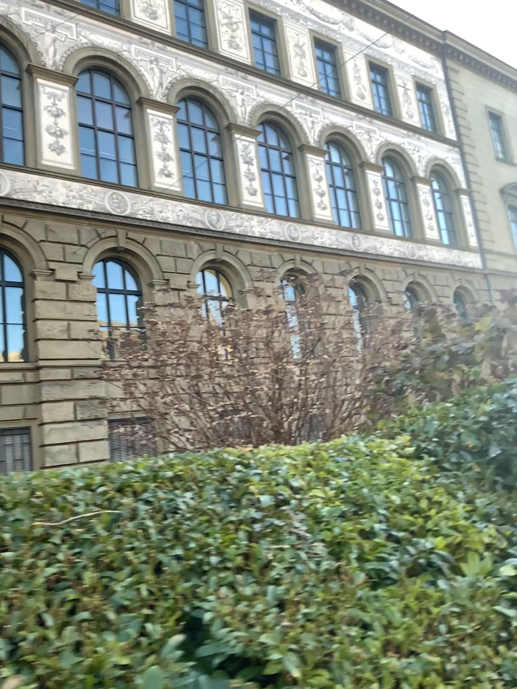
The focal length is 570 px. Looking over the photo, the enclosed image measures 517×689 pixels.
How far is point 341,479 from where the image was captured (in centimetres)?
201

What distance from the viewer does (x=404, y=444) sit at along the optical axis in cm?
249

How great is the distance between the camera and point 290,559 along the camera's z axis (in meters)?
1.48

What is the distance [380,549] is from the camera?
1.62 meters

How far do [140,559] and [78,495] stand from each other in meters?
0.35

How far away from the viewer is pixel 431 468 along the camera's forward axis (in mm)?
2279

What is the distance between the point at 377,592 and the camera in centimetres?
140

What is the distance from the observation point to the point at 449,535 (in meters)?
1.77

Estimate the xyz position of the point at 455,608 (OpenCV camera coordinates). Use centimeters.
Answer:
(49, 68, 142)

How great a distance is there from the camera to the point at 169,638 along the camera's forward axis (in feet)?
3.72

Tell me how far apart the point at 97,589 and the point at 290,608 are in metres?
0.43

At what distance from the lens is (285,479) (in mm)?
1947

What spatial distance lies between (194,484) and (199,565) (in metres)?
0.44

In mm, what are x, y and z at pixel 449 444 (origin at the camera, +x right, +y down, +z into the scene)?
(822, 458, 2436)

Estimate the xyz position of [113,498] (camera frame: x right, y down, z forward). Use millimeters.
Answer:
(-417, 466, 1650)

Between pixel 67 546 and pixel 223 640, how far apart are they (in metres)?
0.46
